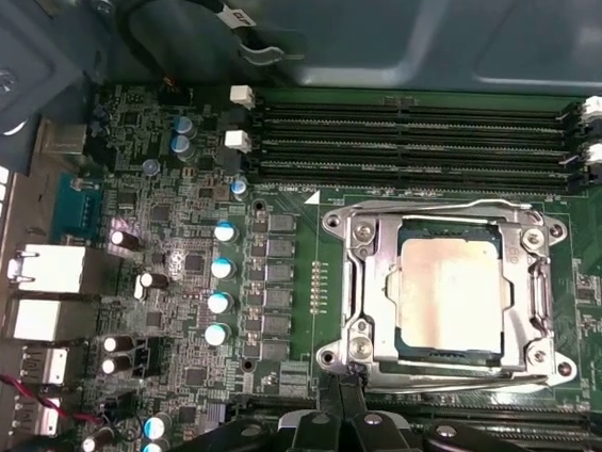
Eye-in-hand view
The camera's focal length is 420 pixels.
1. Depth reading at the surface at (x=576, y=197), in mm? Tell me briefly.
I'd say 179 mm.
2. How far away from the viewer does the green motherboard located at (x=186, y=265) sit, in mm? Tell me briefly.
I'd estimate 181 mm.
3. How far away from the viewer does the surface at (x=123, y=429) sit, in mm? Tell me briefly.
The camera is 170 mm from the surface at (x=123, y=429).
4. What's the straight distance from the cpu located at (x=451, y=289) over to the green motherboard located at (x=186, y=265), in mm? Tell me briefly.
approx 110 mm
